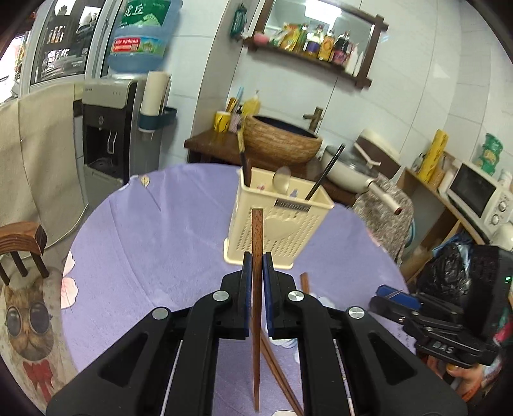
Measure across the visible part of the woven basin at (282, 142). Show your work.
Actual span ≈ 34.1 cm
Edge pixels: (243, 128), (315, 154)
Span in pixels = sqrt((315 - 243)^2 + (154 - 128)^2) = 77 px
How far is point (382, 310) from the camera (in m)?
0.139
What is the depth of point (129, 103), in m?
0.523
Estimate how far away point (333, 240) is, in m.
0.468
